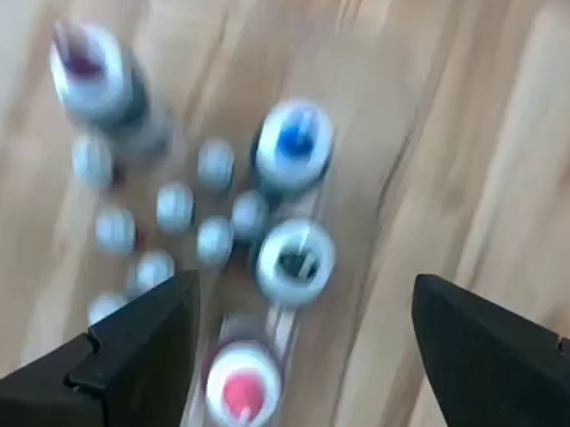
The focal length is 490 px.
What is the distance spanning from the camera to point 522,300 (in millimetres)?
286

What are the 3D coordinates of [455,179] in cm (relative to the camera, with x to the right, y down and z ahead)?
(10.0, -2.0, 29.1)

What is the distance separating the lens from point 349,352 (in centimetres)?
27.7

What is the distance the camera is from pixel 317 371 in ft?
0.901

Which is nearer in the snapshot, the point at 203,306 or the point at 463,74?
the point at 203,306

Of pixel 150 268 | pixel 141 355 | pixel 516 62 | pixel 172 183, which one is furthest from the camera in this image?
pixel 516 62

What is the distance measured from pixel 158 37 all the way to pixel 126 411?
26.4 centimetres

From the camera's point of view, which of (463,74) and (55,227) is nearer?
(55,227)

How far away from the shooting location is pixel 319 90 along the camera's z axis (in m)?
0.291

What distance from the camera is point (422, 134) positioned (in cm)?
29.2

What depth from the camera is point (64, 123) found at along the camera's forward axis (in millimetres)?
280

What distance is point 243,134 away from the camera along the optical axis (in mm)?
285

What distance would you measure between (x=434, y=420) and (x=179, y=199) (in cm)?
18.6

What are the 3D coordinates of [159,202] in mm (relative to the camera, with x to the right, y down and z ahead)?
(-63, -6, 247)

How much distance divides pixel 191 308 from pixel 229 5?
0.244 metres

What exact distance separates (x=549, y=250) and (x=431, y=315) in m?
0.231

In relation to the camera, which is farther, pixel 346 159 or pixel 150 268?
pixel 346 159

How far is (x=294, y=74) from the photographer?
0.291 m

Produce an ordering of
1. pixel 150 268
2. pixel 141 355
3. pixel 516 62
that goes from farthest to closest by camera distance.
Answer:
pixel 516 62, pixel 150 268, pixel 141 355

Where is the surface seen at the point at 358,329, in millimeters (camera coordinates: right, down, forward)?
(41, 65, 278)

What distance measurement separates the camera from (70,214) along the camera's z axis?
0.902 ft

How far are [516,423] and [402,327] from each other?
0.708 ft

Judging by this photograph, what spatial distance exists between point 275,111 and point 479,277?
15.3 cm
